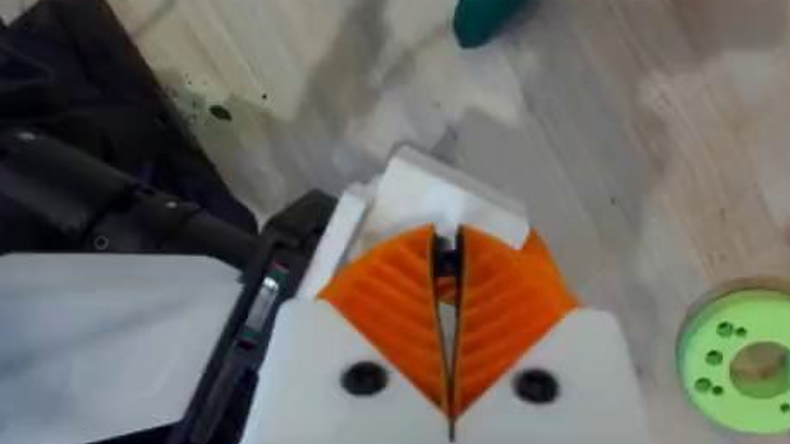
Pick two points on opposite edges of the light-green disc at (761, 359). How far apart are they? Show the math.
Physical span ≈ 8.9 cm
Edge pixels: (761, 289), (761, 432)
Apparent span = 432 − 289 = 143 px
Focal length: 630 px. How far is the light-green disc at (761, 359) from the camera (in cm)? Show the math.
Depth = focal length × physical span / apparent span = 630 × 8.9 / 143 = 39.2 cm
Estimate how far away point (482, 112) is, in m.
0.372
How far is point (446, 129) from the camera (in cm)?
37.8
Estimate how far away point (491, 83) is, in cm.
36.7
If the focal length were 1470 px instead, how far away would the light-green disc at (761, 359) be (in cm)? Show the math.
Depth = focal length × physical span / apparent span = 1470 × 8.9 / 143 = 91.5 cm
